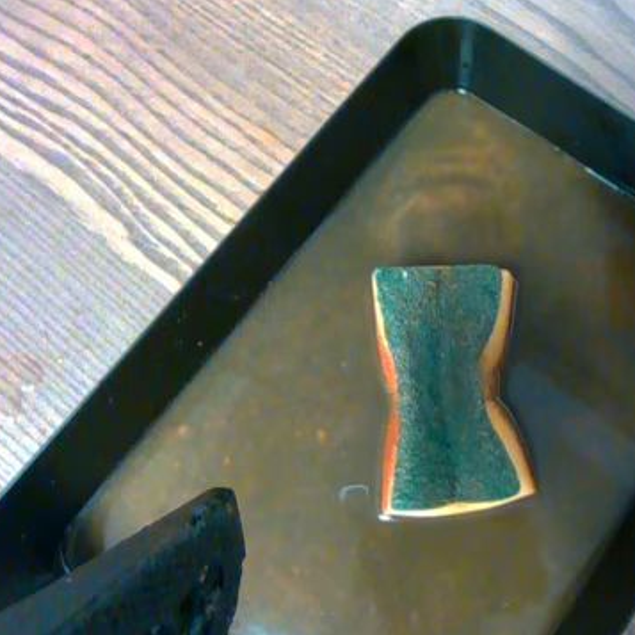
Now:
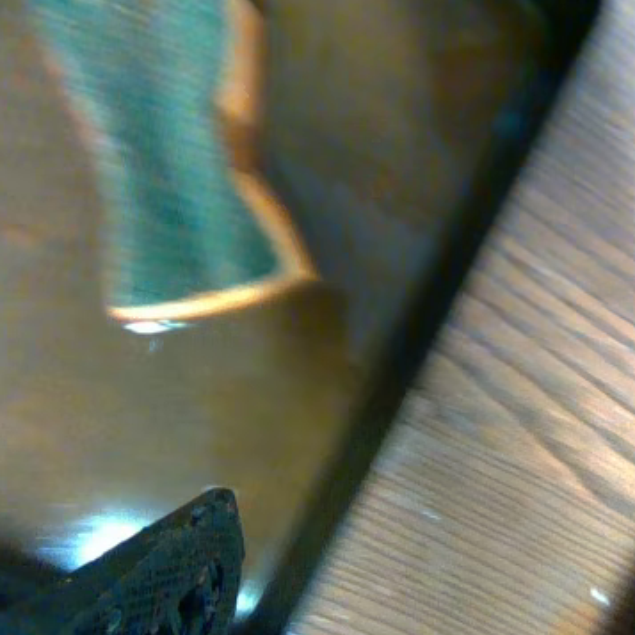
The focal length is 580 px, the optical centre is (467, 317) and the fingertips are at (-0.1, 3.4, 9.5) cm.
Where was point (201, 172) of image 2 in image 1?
[463, 403]
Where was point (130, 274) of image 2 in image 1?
[405, 482]
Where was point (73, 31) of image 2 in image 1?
[395, 298]
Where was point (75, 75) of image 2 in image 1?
[388, 328]
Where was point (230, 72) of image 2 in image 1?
[494, 328]
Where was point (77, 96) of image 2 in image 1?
[386, 343]
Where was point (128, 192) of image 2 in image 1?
[411, 416]
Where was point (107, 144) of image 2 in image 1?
[401, 379]
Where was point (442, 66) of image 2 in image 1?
out of view
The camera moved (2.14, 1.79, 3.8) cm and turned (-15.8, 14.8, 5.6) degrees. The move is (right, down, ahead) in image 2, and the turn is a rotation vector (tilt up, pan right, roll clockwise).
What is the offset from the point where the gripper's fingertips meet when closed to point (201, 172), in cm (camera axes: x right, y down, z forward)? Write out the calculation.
Same point in image 1: (463, 403)
Lens distortion: small
Without the rotation = (463, 403) rotated by (15.8, -14.8, -5.6) degrees = (310, 249)
Parallax in x = 310 - 201 = 109 px
Pixels from centre = 310 - 467 = -157 px
Depth = (focal length · move right - pixels from centre · move ahead) / parallax = (580 · 2.14 - (-157) · 3.8) / 109 = (1241.2 - (-596.6)) / 109 = 1837.8 / 109 = 16.9 cm
Right of the camera = (x - centre x) · depth / focal length = (201 - 467) · 16.9 / 580 = -7.8 cm
Down from the camera = (y - centre y) · depth / focal length = (172 - 317) · 16.9 / 580 = -4.2 cm
From the fingertips = (right, down, depth) - fingertips = (-7.8, -4.2, 16.9) - (-0.1, 3.4, 9.5) = (-7.7, -7.6, 7.4) cm
Between the fingers? no
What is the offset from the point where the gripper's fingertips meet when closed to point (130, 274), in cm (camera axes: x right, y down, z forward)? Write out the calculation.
Same point in image 1: (405, 482)
Lens distortion: small
Without the rotation = (405, 482) rotated by (15.8, -14.8, -5.6) degrees = (260, 335)
Parallax in x = 260 - 130 = 130 px
Pixels from centre = 260 - 467 = -207 px
Depth = (focal length · move right - pixels from centre · move ahead) / parallax = (580 · 2.14 - (-207) · 3.8) / 130 = (1241.2 - (-786.6)) / 130 = 2027.8 / 130 = 15.6 cm
Right of the camera = (x - centre x) · depth / focal length = (130 - 467) · 15.6 / 580 = -9.1 cm
Down from the camera = (y - centre y) · depth / focal length = (274 - 317) · 15.6 / 580 = -1.2 cm
From the fingertips = (right, down, depth) - fingertips = (-9.1, -1.2, 15.6) - (-0.1, 3.4, 9.5) = (-9.0, -4.6, 6.1) cm
Between the fingers? no
